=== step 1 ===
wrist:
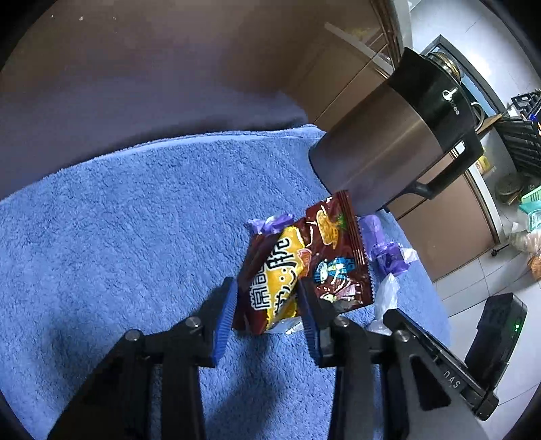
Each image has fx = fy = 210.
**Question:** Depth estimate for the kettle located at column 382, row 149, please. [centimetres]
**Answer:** 21.7

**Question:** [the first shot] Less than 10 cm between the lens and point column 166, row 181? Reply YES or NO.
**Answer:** NO

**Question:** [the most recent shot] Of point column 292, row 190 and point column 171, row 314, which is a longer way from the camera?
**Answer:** point column 292, row 190

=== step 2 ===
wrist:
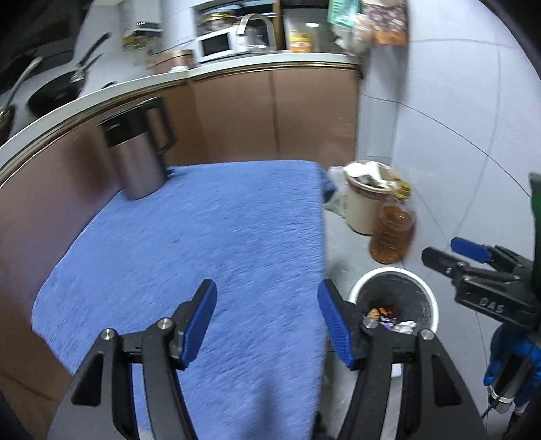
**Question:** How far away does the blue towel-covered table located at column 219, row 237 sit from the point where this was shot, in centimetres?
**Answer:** 33.2

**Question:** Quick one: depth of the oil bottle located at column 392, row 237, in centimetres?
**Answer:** 68.6

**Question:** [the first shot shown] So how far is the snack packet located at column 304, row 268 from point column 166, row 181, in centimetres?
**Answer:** 12.1

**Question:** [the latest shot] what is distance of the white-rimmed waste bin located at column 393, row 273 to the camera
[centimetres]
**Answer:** 46.7

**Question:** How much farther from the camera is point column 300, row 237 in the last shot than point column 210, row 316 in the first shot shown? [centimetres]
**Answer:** 22.9

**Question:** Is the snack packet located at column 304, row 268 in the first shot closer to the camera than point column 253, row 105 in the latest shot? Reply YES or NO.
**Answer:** YES

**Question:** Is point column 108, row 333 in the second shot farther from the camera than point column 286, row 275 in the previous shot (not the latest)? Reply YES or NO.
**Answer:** NO

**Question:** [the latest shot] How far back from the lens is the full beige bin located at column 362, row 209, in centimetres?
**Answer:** 83.2

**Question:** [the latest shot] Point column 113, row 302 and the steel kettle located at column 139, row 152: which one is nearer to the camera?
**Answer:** point column 113, row 302

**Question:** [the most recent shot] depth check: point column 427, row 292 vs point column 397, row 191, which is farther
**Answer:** point column 397, row 191

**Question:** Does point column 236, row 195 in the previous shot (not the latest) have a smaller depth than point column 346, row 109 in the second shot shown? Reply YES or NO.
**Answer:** YES

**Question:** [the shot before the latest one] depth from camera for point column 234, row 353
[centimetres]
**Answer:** 11.1

